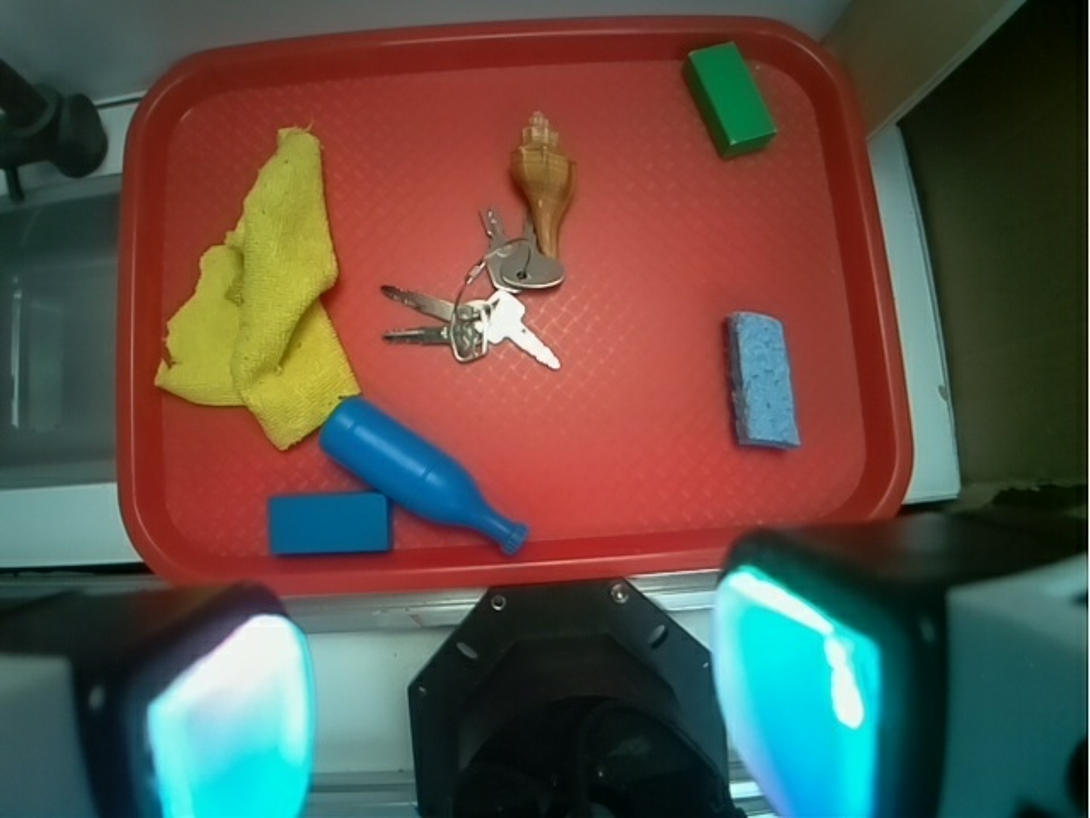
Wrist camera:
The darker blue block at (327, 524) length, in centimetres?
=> It measures roughly 6.5 centimetres.
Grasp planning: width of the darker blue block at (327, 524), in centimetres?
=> 3.2 centimetres or so.
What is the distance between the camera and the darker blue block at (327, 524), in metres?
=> Approximately 0.297 metres.
